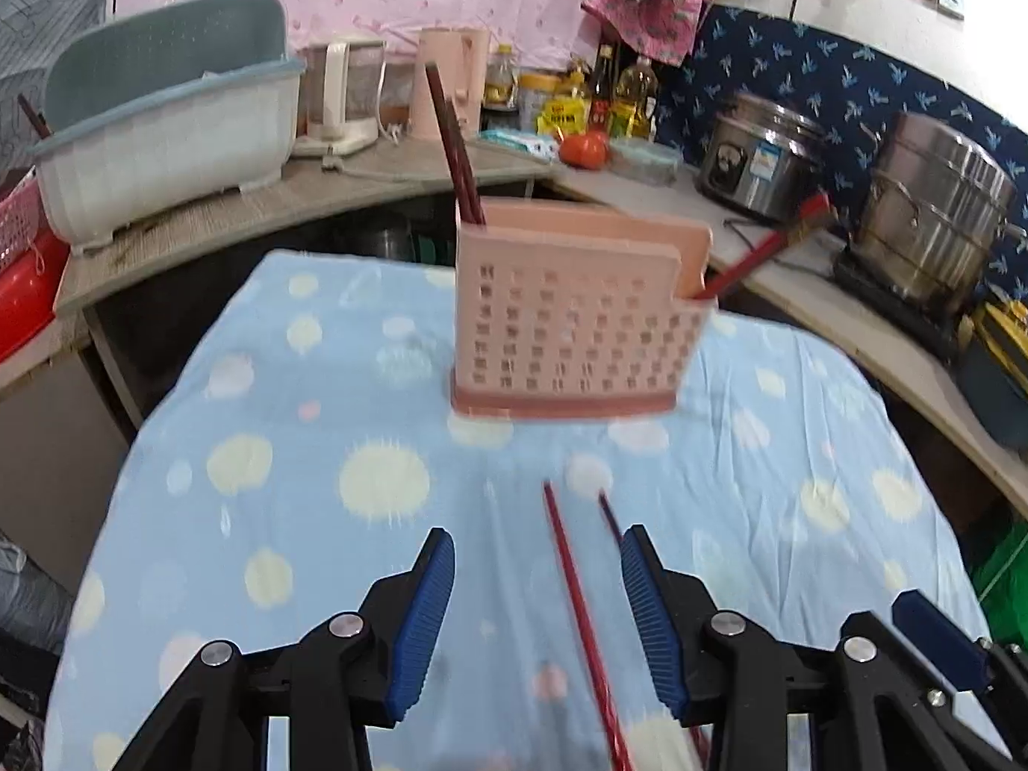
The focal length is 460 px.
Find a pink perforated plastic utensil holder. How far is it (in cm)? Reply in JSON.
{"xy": [578, 317], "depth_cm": 29.7}
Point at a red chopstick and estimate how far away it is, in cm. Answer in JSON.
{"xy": [620, 759], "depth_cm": 18.1}
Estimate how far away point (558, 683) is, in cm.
21.3
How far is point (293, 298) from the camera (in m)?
0.408
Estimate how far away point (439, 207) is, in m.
0.780
